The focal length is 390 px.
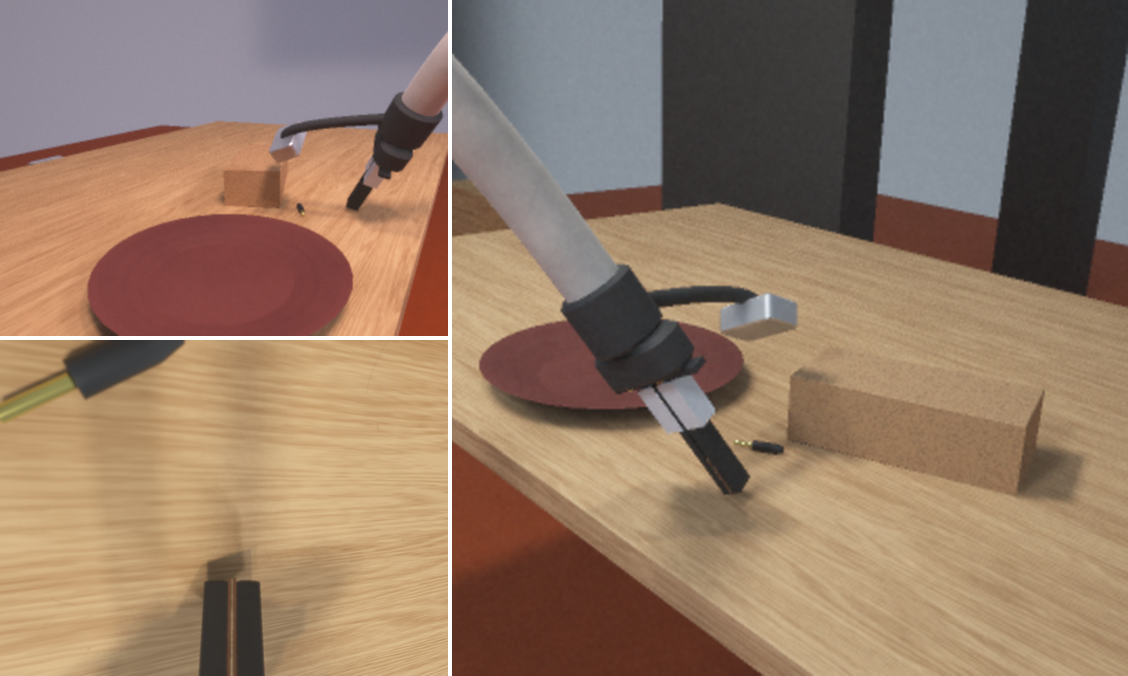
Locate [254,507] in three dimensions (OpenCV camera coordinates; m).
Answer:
(0.010, 0.000, 0.131)

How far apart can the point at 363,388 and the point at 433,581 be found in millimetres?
120

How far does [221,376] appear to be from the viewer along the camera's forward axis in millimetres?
108

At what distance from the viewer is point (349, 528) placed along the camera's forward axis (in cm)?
15.5

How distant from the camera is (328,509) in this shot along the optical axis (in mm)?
146

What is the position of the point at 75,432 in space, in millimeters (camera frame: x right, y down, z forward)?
(-37, -19, 97)

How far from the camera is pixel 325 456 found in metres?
0.135

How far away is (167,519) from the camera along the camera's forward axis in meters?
0.118

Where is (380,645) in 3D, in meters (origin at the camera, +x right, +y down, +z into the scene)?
(0.081, 0.071, 0.201)

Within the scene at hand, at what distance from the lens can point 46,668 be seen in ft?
0.397

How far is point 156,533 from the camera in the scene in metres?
0.119

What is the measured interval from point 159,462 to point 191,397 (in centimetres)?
2.0

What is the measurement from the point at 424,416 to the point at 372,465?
28mm

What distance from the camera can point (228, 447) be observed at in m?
0.117

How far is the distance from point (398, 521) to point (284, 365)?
0.299 ft

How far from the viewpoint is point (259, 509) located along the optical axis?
0.132 meters
